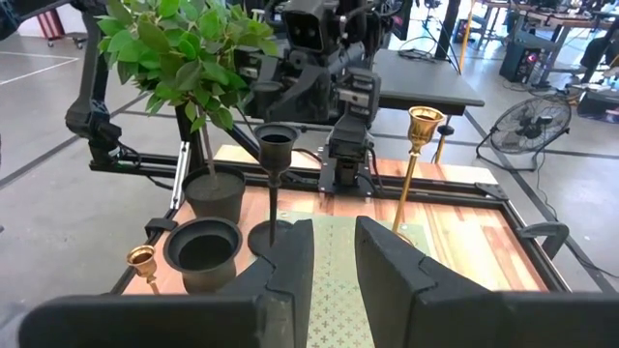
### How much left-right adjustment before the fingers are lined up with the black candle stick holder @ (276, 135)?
left 1.3 inches

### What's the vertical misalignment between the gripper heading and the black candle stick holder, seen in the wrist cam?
up 0.1 inches

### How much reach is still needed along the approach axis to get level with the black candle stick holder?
approx. 5.0 inches

